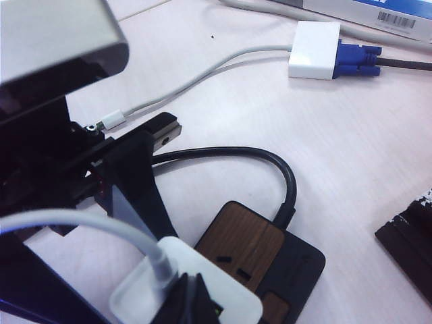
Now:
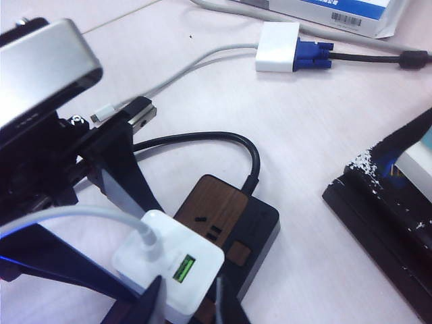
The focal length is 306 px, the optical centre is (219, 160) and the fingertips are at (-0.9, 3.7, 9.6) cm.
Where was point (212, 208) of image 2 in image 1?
[238, 245]
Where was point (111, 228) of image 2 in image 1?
[113, 260]
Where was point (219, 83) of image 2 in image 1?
[244, 89]
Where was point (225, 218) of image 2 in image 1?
[255, 260]
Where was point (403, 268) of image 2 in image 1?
out of view
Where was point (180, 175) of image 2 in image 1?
[198, 198]
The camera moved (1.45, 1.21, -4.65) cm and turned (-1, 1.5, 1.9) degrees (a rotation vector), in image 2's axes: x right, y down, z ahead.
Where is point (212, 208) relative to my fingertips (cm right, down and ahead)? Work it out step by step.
In image 1: (238, 245)
Lens distortion: small
With the camera's turn undone = (238, 245) rotated by (1, -1.5, -1.9) degrees = (233, 239)
Shift in y = 239 - 208 = 31 px
Pixels from centre = 239 - 160 = 79 px
Depth = (focal length * move down - pixels from centre * move ahead) / shift = (306 * 1.21 - 79 * (-4.65)) / 31 = (370.26 - (-367.35)) / 31 = 737.61 / 31 = 23.8 cm
Right of the camera = (x - centre x) * depth / focal length = (212 - 219) * 23.8 / 306 = -0.5 cm
Down from the camera = (y - centre y) * depth / focal length = (208 - 160) * 23.8 / 306 = 3.7 cm
From the fingertips = (right, down, depth) - fingertips = (-0.5, 3.7, 23.8) - (-0.9, 3.7, 9.6) = (0.4, 0.0, 14.2) cm
If I closed now, would that point be between the fingertips? no
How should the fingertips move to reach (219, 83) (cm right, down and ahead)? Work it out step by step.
In image 1: (244, 89)
Lens distortion: small
With the camera's turn undone = (244, 89) rotated by (1, -1.5, -1.9) degrees = (234, 83)
Shift in x = 234 - 219 = 15 px
Pixels from centre = 234 - 219 = 15 px
Depth = (focal length * move right - pixels from centre * move ahead) / shift = (306 * 1.45 - 15 * (-4.65)) / 15 = (443.7 - (-69.75)) / 15 = 513.45 / 15 = 34.2 cm
Right of the camera = (x - centre x) * depth / focal length = (219 - 219) * 34.2 / 306 = 0.0 cm
Down from the camera = (y - centre y) * depth / focal length = (83 - 160) * 34.2 / 306 = -8.6 cm
From the fingertips = (right, down, depth) - fingertips = (0.0, -8.6, 34.2) - (-0.9, 3.7, 9.6) = (0.9, -12.3, 24.6) cm
If I closed now, would that point be between the fingertips? no
